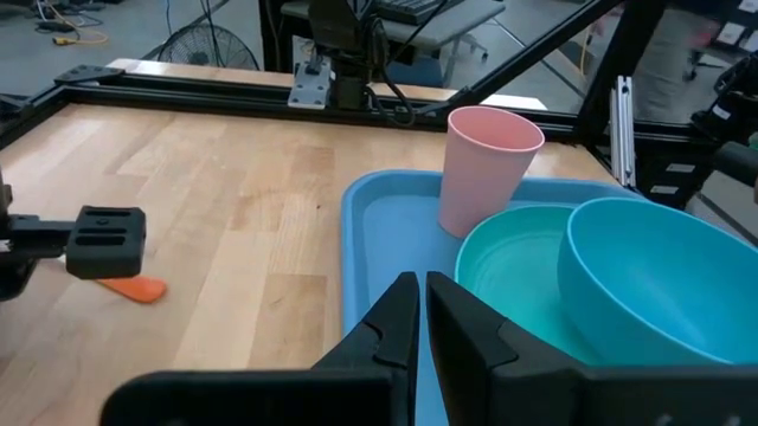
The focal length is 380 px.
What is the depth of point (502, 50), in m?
3.535
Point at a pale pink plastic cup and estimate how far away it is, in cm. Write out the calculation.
Position in the image: (480, 182)
Edge pixels: (487, 217), (498, 109)
Apparent span = √((498 − 487)² + (217 − 109)²) = 109 px
Actual span ≈ 10.1 cm
Distance from the camera = focal length × actual span ÷ apparent span = 380 × 10.1 ÷ 109 = 35.2 cm
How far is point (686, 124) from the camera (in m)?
0.644
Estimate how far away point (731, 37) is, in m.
3.548
